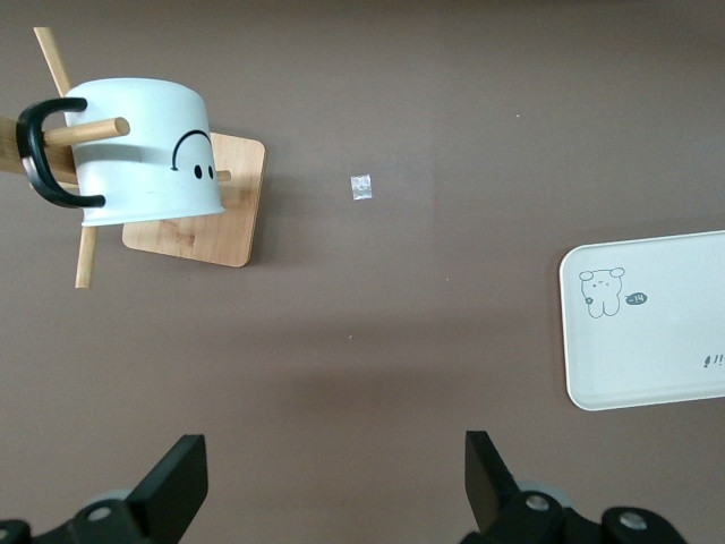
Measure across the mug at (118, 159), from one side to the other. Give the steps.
Real size ≈ 8.6 cm
Edge pixels: (110, 80), (125, 222)
Size in the image = √((125 - 110)² + (222 - 80)²) = 143 px
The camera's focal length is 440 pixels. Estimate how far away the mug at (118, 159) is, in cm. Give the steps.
Distance = focal length · real size / size in the image = 440 · 8.6 / 143 = 26.5 cm
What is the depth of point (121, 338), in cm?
57.1
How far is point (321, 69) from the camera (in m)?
0.54
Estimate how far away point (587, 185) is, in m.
0.56
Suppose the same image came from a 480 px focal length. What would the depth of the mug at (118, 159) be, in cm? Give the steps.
Distance = focal length · real size / size in the image = 480 · 8.6 / 143 = 28.9 cm
